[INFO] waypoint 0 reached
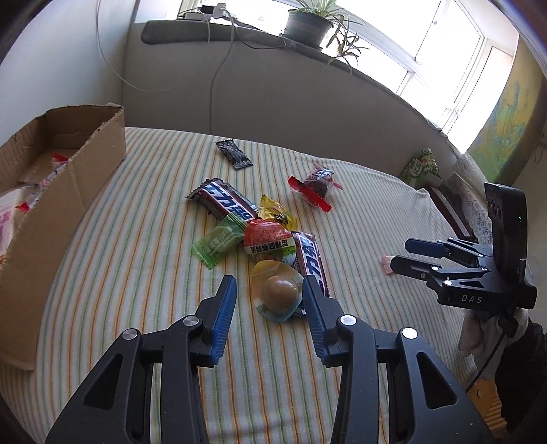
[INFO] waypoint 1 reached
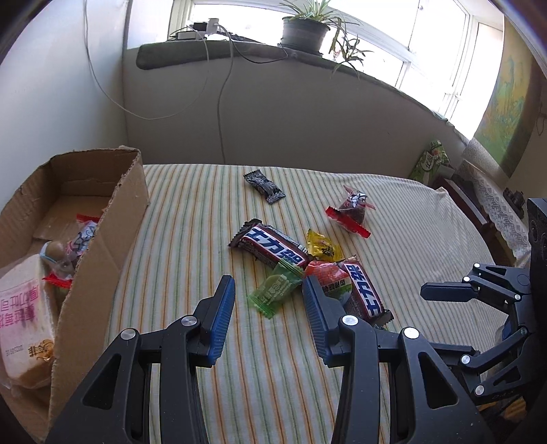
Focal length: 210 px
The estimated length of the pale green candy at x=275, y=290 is 4.7 cm.
